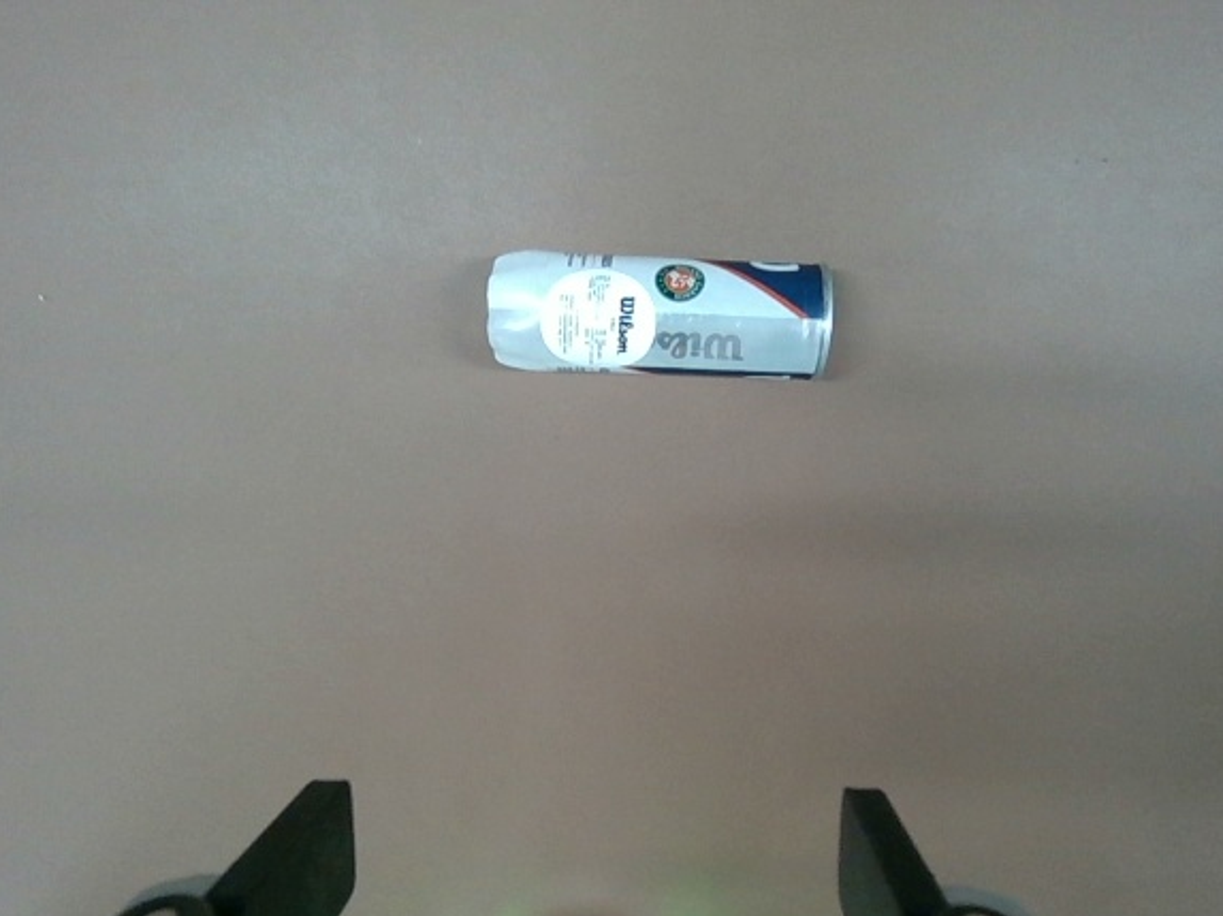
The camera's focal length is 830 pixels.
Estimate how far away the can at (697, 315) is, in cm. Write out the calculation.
Real span: about 21.0 cm
Endpoints: (489, 309), (830, 320)
Span in pixels = sqrt((830 - 489)^2 + (320 - 309)^2) = 341 px
Depth = focal length * real span / span in pixels = 830 * 21.0 / 341 = 51.1 cm
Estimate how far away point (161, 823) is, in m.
0.699
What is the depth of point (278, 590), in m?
0.636
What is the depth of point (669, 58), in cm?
53.0
